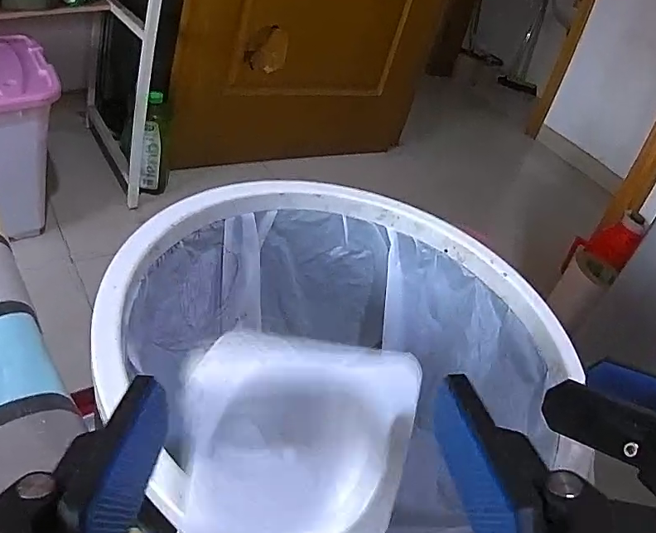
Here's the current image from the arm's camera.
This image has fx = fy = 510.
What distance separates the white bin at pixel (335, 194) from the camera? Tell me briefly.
Relative to the camera, the white bin at pixel (335, 194) sits at a depth of 31.9cm.

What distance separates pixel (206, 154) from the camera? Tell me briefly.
Relative to the camera, pixel (206, 154) sits at a depth of 124.2cm.

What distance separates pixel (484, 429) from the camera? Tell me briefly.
Relative to the camera, pixel (484, 429) sits at a depth of 9.5cm.

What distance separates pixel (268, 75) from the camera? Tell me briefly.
Relative to the camera, pixel (268, 75) sits at a depth of 120.6cm.

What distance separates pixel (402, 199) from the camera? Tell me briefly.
Relative to the camera, pixel (402, 199) sits at a depth of 147.2cm.

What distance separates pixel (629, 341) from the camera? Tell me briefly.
Relative to the camera, pixel (629, 341) sits at a depth of 64.3cm.

